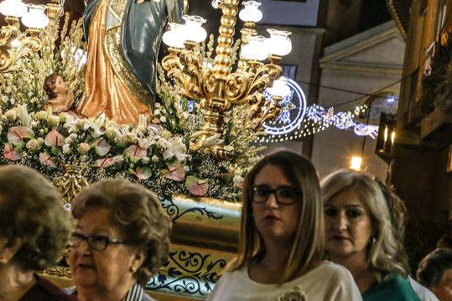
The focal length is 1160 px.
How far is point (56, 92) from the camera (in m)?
8.812
